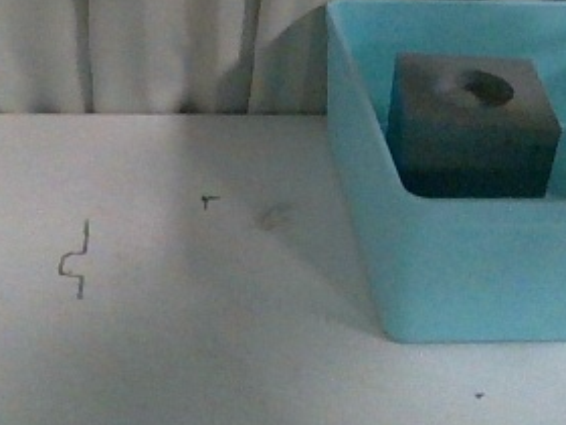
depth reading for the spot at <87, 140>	0.582 meters
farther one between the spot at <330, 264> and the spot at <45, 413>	The spot at <330, 264>
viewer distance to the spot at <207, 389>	0.421 meters
